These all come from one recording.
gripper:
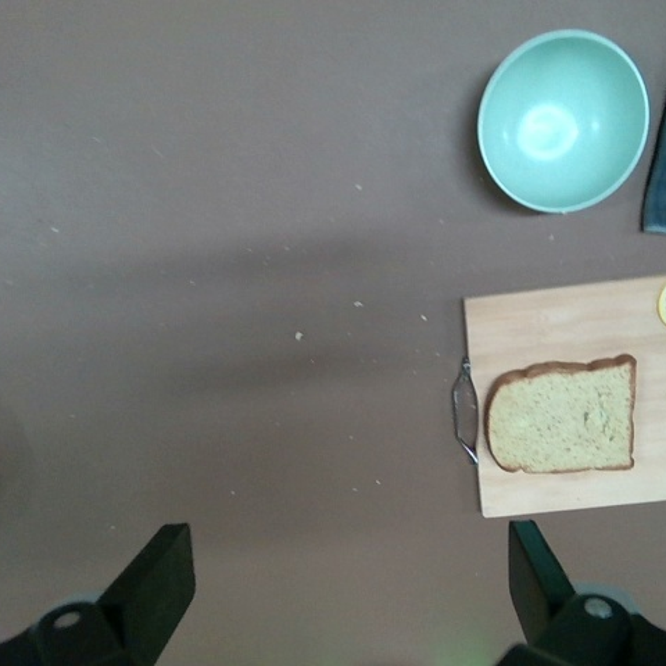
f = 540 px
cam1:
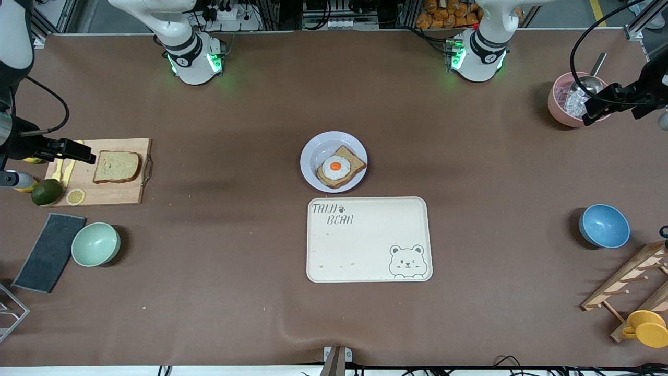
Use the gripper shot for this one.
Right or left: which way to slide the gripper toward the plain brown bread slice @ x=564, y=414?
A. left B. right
B
